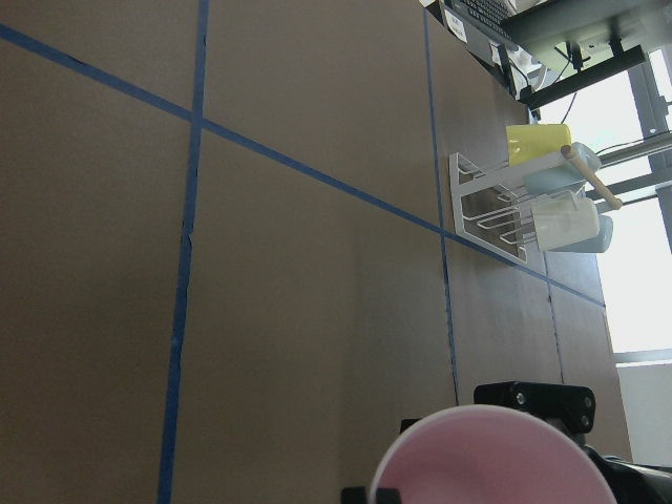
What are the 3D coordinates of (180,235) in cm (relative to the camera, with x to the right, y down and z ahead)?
(-12.0, -1.5, 37.4)

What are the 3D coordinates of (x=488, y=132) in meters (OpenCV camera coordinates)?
(0.283, -0.227, 0.909)

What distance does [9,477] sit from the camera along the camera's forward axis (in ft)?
0.864

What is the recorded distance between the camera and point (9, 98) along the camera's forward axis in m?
0.304

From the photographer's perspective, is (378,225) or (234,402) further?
(378,225)

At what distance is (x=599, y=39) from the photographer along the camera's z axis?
110.6 centimetres

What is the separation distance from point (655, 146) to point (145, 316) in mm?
1335

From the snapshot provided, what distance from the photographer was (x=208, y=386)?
0.364m

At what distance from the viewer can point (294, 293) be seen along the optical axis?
1.479 ft

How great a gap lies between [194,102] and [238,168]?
0.065m

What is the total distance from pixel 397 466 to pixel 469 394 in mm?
451

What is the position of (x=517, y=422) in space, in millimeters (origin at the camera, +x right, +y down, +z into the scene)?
(83, 77, 225)

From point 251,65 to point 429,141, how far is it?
332 millimetres

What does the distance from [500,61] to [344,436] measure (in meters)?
1.097

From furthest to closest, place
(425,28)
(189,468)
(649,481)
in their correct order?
1. (425,28)
2. (189,468)
3. (649,481)

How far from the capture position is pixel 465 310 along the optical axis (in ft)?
2.270

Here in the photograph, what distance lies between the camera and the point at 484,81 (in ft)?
3.115

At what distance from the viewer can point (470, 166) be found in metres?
0.792

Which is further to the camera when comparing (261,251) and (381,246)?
(381,246)

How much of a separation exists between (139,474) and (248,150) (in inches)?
10.82

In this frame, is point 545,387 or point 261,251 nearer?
point 545,387

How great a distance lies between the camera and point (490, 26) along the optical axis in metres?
1.326

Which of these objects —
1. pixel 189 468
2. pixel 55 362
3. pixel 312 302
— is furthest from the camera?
pixel 312 302
